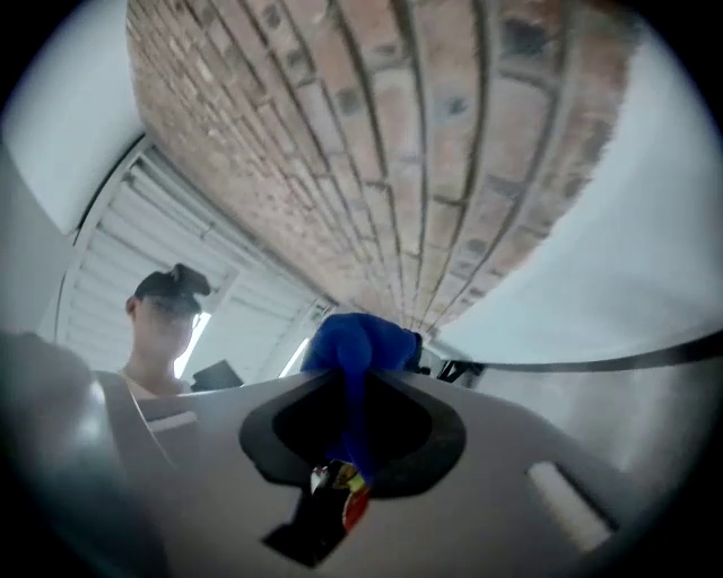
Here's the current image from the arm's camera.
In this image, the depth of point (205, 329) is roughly 63.5 in.
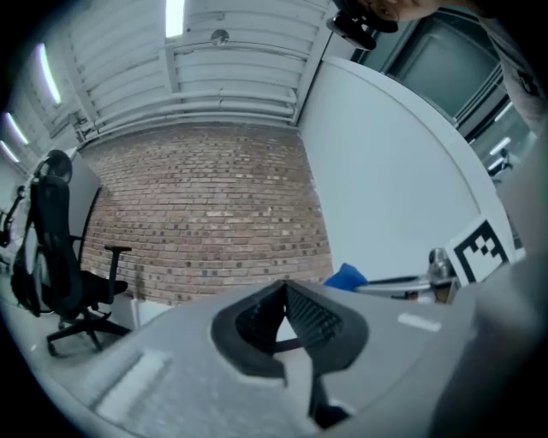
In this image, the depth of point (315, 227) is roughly 44.4 in.
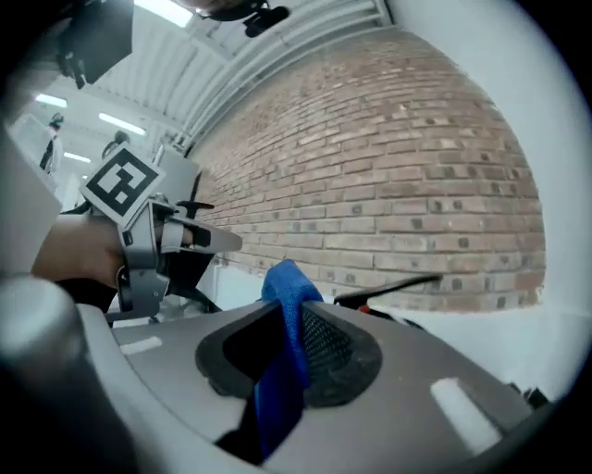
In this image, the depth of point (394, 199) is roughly 15.6 in.
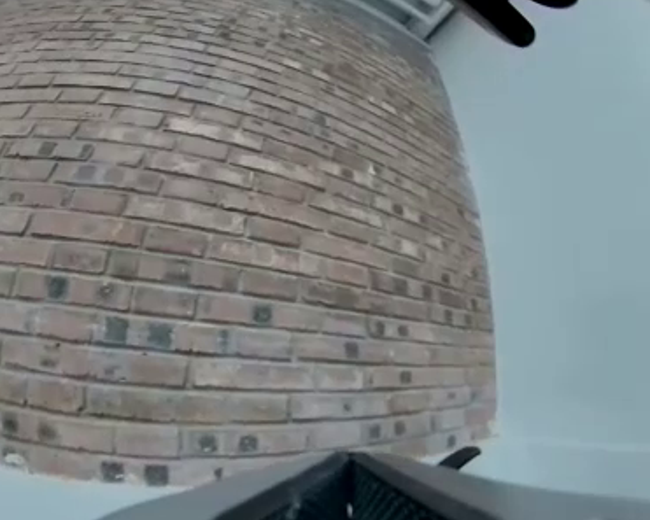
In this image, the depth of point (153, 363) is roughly 14.4 in.
